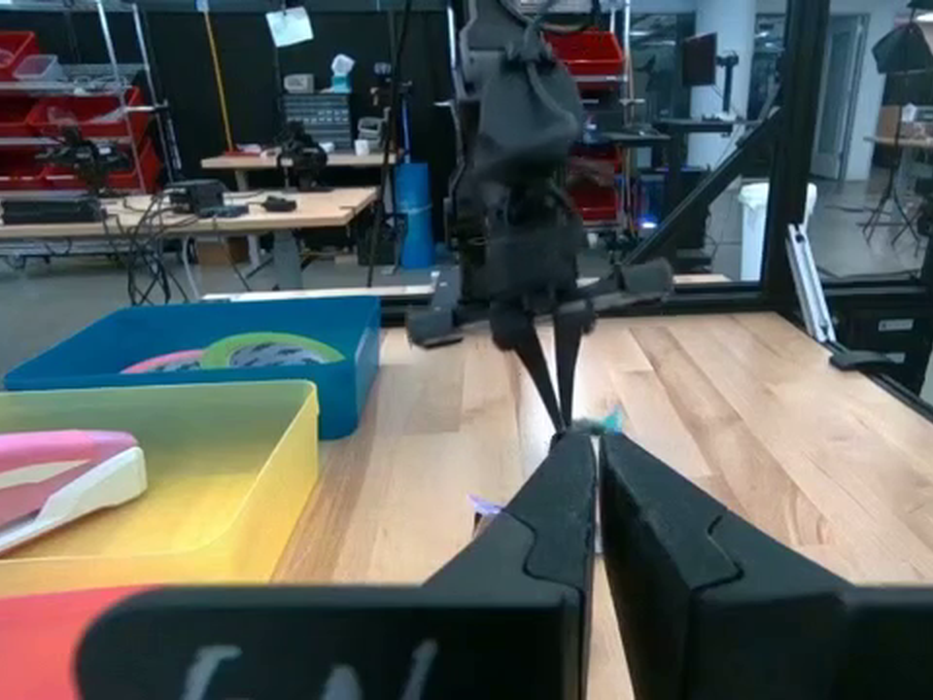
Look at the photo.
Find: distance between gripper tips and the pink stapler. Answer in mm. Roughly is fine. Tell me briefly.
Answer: The pink stapler sits 407 millimeters from the gripper's fingertips.
